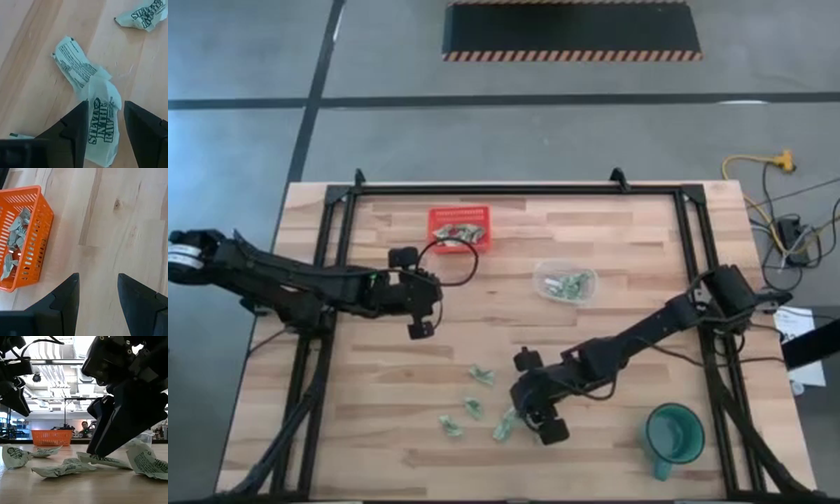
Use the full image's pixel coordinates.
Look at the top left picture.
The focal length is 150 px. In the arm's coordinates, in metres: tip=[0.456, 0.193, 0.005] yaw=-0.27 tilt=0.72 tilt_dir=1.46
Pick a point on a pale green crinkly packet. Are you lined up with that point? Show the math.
Pale green crinkly packet: pixel (101, 122)
Where the gripper would land if lowered vertically: (110, 109)
Gap right in the image ≈ -0.007 m
Gap up in the image ≈ -0.009 m
Image right, in the arm's axes = (cos(yaw), sin(yaw)) = (cos(-0.27), sin(-0.27)) = (0.964, -0.267)
Image up, in the arm's axes = (-sin(yaw), cos(yaw)) = (0.267, 0.964)
Move = gap right × image right + gap up × image up = -0.007 × (0.964, -0.267) + (-0.009) × (0.267, 0.964) = (-0.009, -0.007) m
Goal = tip + move = (0.456, 0.193) + (-0.009, -0.007) = (0.447, 0.186) m
Distance to move = √((-0.009)² + (-0.007)²) = 0.011 m
Lined up (within 0.02 m)? 0.011 < 0.02, so yes
